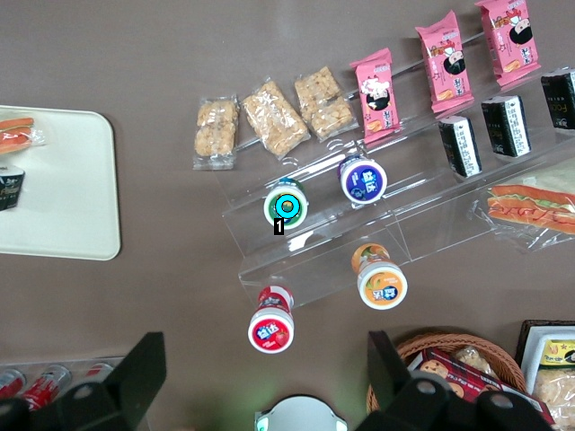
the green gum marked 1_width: 6 cm
